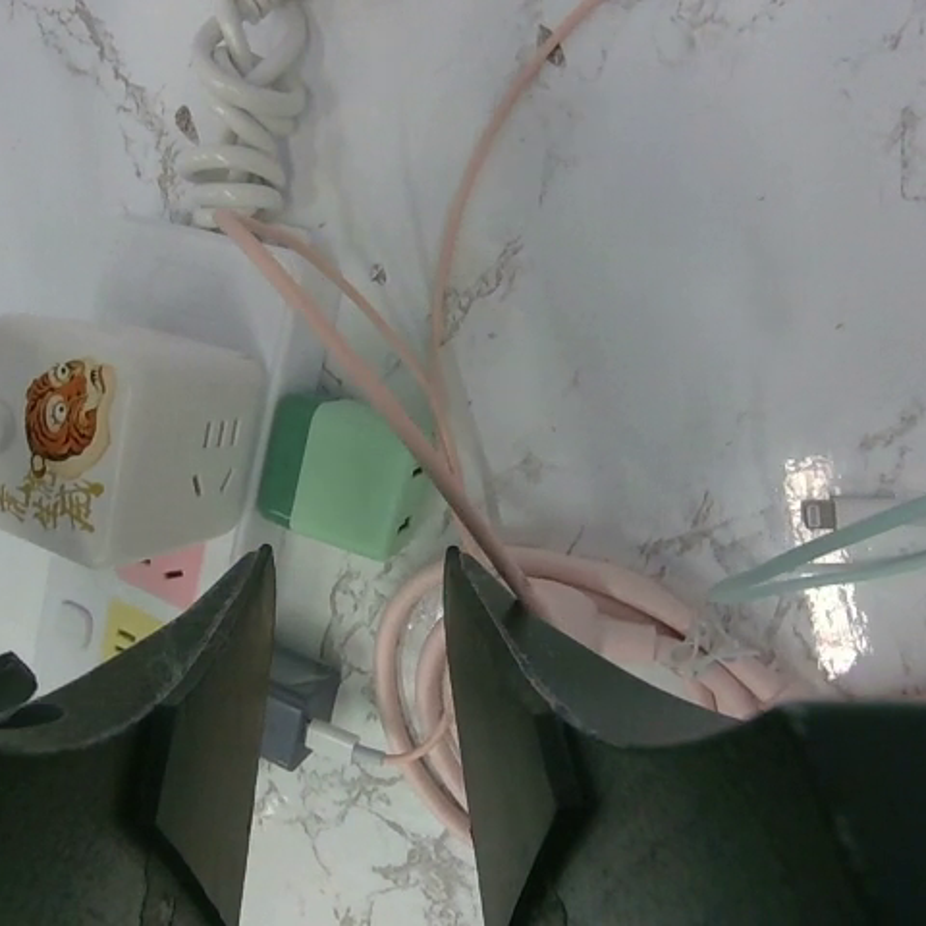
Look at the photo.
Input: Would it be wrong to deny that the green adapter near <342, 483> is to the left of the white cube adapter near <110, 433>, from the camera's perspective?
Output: No
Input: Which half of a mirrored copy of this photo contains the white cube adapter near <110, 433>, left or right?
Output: Right
